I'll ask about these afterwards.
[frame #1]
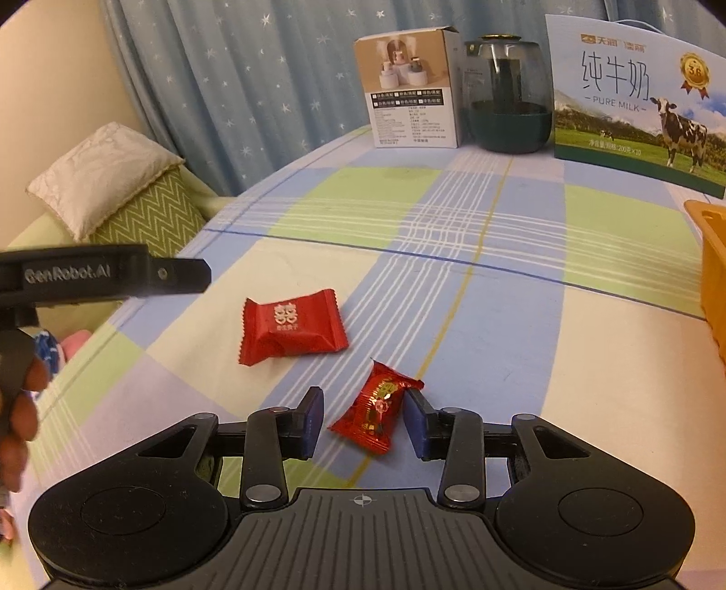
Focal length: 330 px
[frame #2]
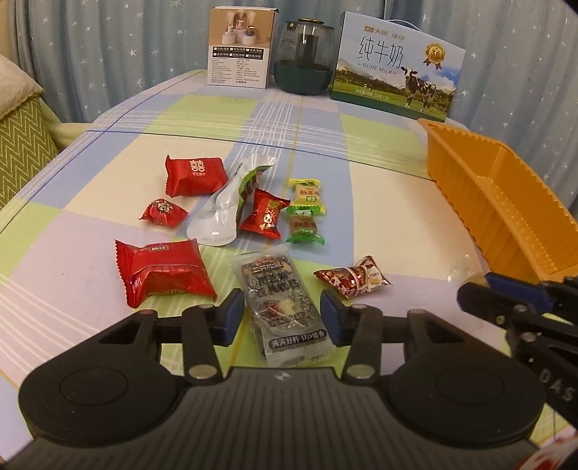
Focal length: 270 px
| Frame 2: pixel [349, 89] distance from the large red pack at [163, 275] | 526 mm |
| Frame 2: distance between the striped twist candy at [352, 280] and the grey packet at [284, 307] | 55 mm |
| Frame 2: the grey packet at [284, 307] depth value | 157 mm |
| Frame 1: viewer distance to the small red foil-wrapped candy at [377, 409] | 163 mm |
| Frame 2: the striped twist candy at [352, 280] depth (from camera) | 182 mm |
